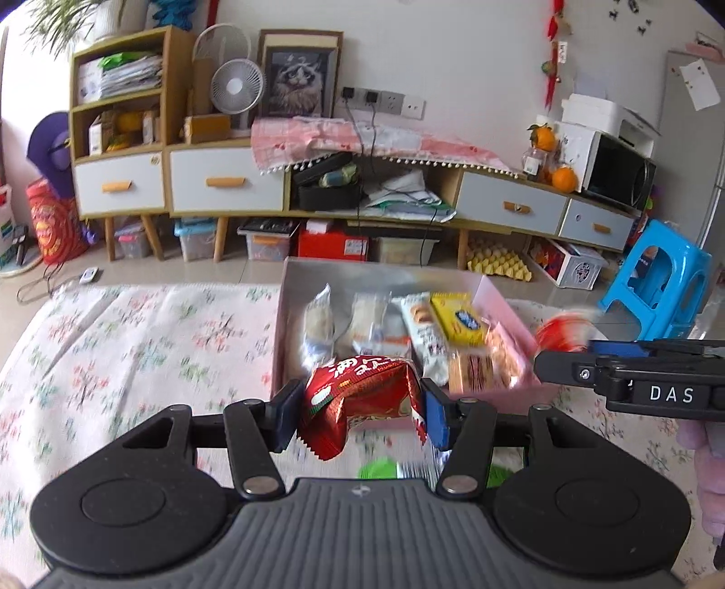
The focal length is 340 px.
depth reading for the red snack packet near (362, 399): 12.3 centimetres
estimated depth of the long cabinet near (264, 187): 92.9 centimetres
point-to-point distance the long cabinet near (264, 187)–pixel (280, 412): 94.8 centimetres
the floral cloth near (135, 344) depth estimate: 28.3 centimetres
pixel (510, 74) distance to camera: 100.5 centimetres
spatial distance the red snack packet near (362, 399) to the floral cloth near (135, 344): 27.7 centimetres
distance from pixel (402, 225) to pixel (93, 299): 91.1 centimetres
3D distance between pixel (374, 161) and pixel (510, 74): 71.1 centimetres
